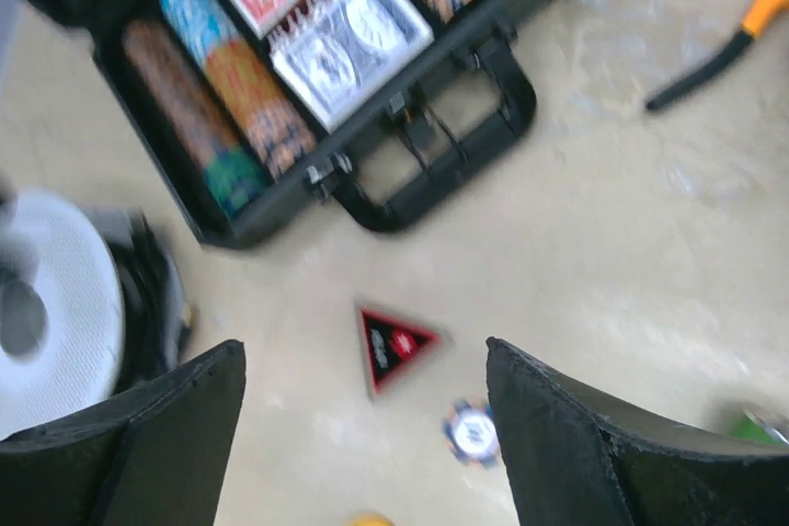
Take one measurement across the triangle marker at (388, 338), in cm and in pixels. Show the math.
Physical size ~ 5.5 cm
Edges: (361, 302), (409, 366)
Size in pixels = sqrt((409 - 361)**2 + (366 - 302)**2) = 80 px
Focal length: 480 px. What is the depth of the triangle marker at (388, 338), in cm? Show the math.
Depth = focal length * physical size / size in pixels = 480 * 5.5 / 80 = 33.0 cm
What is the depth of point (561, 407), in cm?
9.0
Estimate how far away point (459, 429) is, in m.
0.303
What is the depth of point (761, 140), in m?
0.262
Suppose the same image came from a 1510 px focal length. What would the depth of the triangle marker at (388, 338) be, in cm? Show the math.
Depth = focal length * physical size / size in pixels = 1510 * 5.5 / 80 = 103.8 cm
